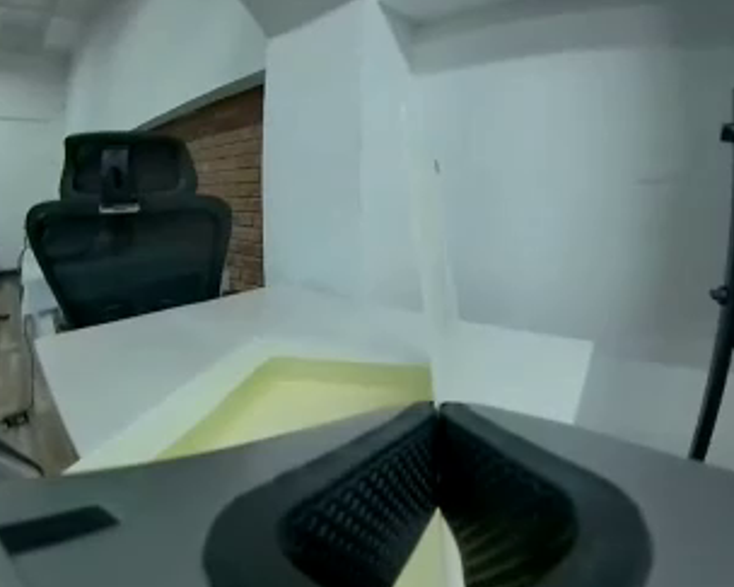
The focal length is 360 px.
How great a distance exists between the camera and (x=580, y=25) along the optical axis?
531 mm

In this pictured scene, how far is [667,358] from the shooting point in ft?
1.94

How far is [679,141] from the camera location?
478 millimetres

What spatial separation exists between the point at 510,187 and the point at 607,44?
373mm

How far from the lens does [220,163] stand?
61.21 inches

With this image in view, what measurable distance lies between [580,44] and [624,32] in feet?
0.31

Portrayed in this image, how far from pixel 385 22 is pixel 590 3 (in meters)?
0.48

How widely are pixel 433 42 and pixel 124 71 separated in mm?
2398

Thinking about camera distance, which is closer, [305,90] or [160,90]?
[305,90]

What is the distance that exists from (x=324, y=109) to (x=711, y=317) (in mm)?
964

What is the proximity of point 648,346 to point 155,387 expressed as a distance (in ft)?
2.80

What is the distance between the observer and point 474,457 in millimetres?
90

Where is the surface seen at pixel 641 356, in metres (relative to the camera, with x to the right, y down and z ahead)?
(0.552, 0.154, 0.627)

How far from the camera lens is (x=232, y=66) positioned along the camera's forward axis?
1172mm

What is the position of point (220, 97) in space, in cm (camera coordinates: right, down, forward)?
(-64.9, -79.0, 138.7)

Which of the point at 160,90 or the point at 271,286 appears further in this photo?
the point at 160,90

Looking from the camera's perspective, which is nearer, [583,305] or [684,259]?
[684,259]

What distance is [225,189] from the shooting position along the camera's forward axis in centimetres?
156.4

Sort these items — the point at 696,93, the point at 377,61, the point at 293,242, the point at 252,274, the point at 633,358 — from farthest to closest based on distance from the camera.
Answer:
the point at 252,274 > the point at 293,242 > the point at 377,61 > the point at 633,358 > the point at 696,93

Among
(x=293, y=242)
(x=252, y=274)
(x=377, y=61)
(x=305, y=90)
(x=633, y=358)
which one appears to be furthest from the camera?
(x=252, y=274)

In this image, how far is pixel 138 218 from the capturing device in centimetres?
80.6

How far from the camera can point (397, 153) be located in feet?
2.77

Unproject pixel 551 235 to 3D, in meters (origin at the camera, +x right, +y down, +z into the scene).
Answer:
(0.389, -0.114, 0.698)
